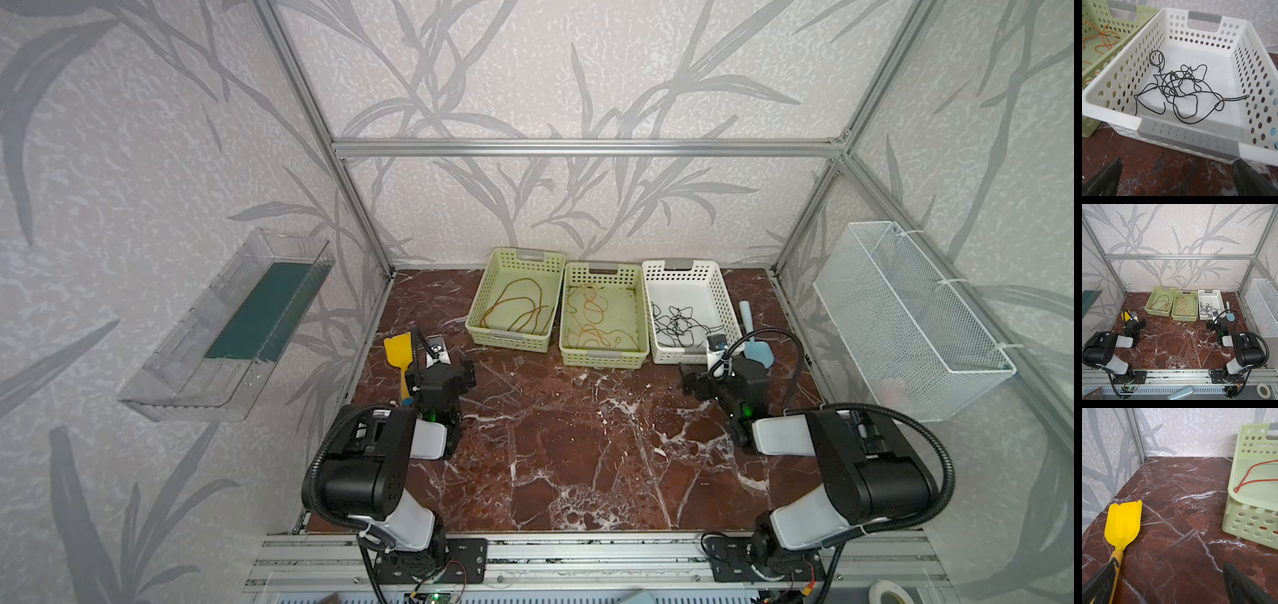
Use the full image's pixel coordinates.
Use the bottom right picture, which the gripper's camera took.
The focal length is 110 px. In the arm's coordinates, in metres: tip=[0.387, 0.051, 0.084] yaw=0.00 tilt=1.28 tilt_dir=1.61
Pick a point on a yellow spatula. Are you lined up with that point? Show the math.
Yellow spatula: at (1123, 520)
Spot straight below the gripper: (1175, 590)
Error right in the picture ≈ -0.096 m
Error up in the picture ≈ 0.107 m
Picture right, in the arm's axes = (cos(yaw), sin(yaw)) = (cos(0.00), sin(0.00)) = (1.000, 0.000)
Picture up, in the arm's axes = (-sin(yaw), cos(yaw)) = (0.000, 1.000)
Move = error right × picture right + error up × picture up = -0.096 × (1.000, 0.000) + 0.107 × (0.000, 1.000) = (-0.096, 0.107) m
Target = tip + move = (0.387, 0.051) + (-0.096, 0.107) = (0.291, 0.158) m
Length of the move = √((-0.096)² + 0.107²) = 0.144 m
Lined up (within 0.02 m)? 0.144 ≥ 0.02, so no
